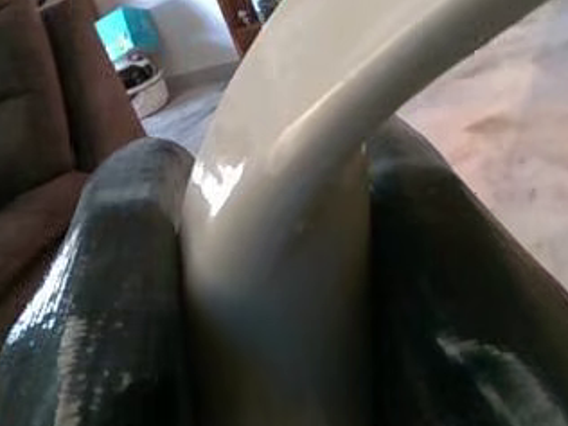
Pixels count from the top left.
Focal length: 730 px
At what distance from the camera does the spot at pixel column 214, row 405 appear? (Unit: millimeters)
73 millimeters
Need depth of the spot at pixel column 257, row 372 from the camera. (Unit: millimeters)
70 millimeters
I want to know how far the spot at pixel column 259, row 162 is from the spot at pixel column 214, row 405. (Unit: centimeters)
2.7 centimeters
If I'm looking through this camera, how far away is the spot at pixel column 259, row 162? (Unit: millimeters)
61 millimeters
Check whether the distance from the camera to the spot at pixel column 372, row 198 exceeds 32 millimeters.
yes
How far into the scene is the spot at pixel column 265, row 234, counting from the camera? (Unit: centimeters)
6.2 centimeters
